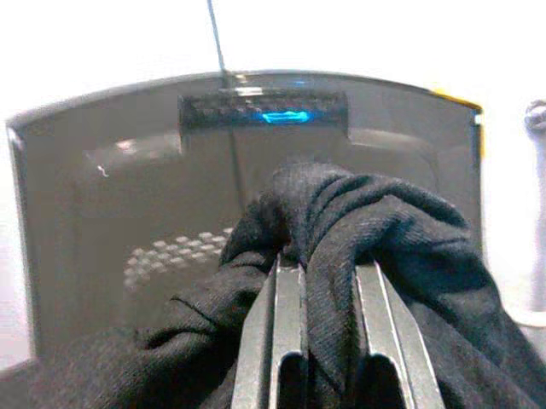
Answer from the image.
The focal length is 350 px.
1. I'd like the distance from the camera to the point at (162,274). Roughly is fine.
Around 11 inches.
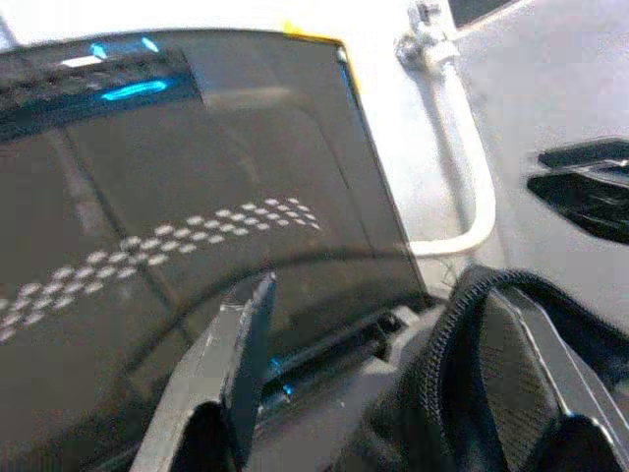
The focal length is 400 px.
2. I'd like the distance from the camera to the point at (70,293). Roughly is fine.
Around 10 inches.
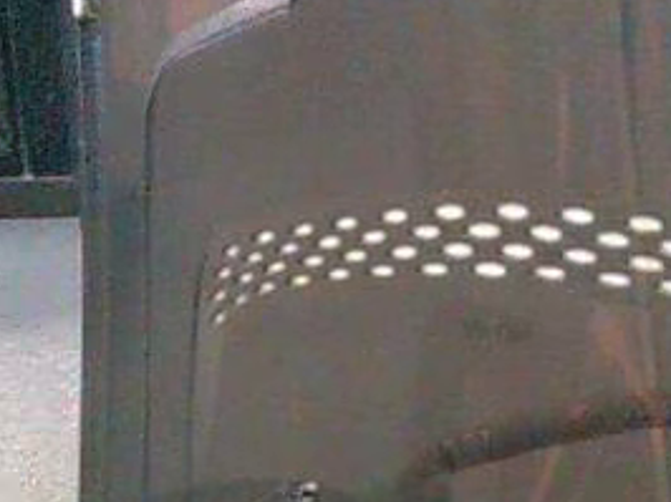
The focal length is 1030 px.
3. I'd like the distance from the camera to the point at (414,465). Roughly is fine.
Around 14 inches.
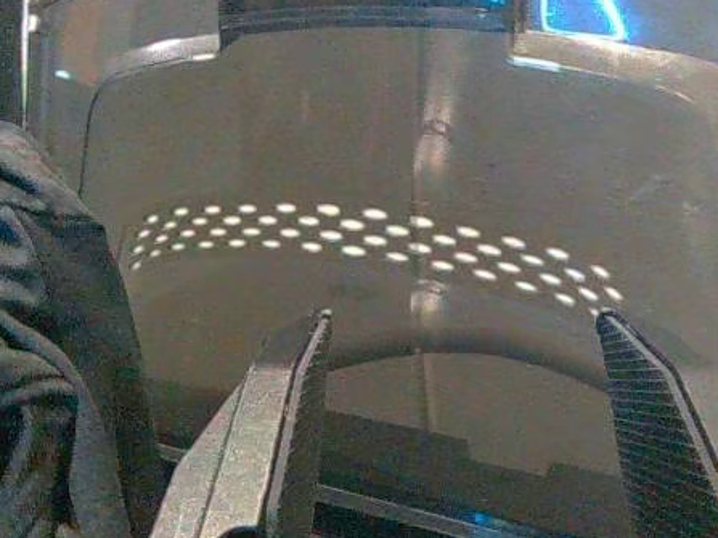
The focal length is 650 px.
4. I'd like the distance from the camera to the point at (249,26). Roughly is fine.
Around 12 inches.
